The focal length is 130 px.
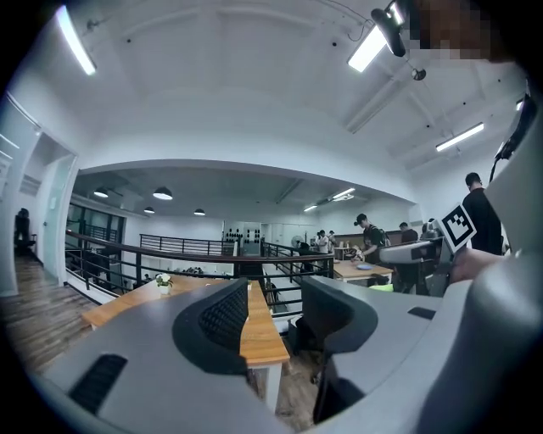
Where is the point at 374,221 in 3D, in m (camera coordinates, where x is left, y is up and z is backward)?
(-3.887, -0.226, -4.136)

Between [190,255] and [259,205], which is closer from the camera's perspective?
[190,255]

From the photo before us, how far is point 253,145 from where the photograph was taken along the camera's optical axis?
1611mm

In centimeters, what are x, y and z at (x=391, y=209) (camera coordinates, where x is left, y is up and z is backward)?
(-419.1, 21.1, -356.1)

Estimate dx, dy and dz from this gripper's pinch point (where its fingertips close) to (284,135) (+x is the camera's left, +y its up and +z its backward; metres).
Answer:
(-0.176, 1.295, -1.664)

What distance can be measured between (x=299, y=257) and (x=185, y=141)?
7.125ft

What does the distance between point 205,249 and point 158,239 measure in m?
2.75

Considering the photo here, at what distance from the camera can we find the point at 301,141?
183.2 cm

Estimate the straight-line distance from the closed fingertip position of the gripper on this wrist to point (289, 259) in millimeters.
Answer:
1503

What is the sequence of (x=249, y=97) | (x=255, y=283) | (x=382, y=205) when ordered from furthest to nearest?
1. (x=382, y=205)
2. (x=249, y=97)
3. (x=255, y=283)

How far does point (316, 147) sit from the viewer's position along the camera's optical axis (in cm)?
188.5

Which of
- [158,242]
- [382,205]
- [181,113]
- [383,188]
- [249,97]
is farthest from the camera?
[158,242]

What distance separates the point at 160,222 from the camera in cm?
560.3

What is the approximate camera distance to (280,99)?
1.86 metres

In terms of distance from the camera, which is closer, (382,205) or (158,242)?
(382,205)

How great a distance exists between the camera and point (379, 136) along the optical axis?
84.56 inches

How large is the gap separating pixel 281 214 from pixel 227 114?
5613 mm

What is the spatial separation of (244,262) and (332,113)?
3.07 meters

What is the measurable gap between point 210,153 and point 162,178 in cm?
454.8

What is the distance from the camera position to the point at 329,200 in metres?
4.90

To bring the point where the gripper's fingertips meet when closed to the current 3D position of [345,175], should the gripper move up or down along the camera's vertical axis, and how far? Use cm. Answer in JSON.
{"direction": "up", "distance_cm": 73.5}

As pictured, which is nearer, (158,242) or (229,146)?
(229,146)

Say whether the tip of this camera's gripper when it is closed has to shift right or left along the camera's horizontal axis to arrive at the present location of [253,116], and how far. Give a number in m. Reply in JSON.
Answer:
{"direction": "left", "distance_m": 0.310}

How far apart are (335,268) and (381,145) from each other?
10.376 ft

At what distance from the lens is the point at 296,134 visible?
1836 mm

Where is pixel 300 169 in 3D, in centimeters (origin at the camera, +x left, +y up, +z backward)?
(-39.5, 65.7, -171.6)

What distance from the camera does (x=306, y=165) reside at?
175.6cm
